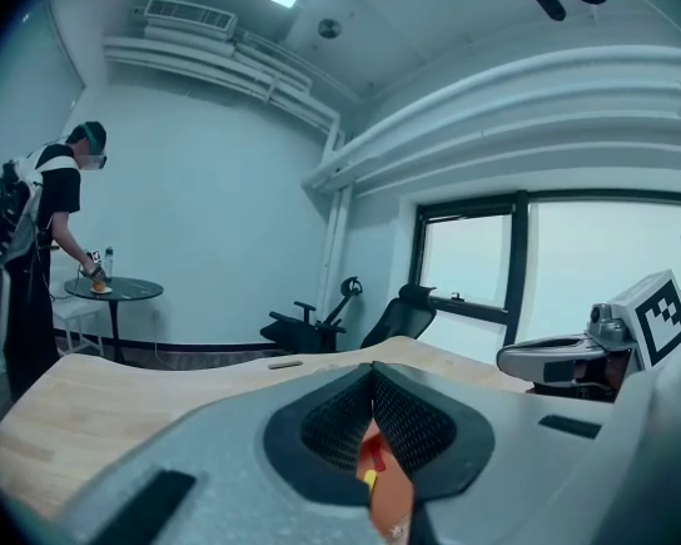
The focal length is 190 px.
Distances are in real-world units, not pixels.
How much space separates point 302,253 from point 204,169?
135.3 centimetres

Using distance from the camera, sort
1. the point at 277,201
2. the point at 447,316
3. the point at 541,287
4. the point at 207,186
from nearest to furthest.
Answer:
1. the point at 541,287
2. the point at 447,316
3. the point at 207,186
4. the point at 277,201

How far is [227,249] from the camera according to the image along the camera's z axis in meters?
1.770

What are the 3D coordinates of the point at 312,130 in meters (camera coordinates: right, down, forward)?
(-0.401, -1.793, 2.086)

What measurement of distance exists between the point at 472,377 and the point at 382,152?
1529 mm

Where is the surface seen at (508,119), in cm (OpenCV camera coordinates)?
(87.7, -83.8, 60.4)

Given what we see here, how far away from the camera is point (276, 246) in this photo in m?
2.035

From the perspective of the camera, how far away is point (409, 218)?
159.6 centimetres

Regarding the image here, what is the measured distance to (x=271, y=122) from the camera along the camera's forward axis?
180.7cm

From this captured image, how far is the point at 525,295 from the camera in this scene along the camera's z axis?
885mm

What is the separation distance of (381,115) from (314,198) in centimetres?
124.5

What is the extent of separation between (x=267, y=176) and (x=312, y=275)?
48.58 inches

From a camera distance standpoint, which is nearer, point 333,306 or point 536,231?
point 536,231

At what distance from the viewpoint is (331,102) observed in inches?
75.68

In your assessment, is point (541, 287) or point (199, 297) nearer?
point (541, 287)

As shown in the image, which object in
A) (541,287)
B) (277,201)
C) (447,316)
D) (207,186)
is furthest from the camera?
(277,201)

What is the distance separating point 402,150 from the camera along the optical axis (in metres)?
1.194

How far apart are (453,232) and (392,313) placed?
86.5 centimetres

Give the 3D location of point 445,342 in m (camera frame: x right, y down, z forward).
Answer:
(0.835, 0.579, 1.343)

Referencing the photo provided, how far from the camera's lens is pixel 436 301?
4.750 feet

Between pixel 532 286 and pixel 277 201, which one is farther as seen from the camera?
pixel 277 201

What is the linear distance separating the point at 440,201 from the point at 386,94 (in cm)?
148.0

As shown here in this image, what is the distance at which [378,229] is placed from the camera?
1728 mm
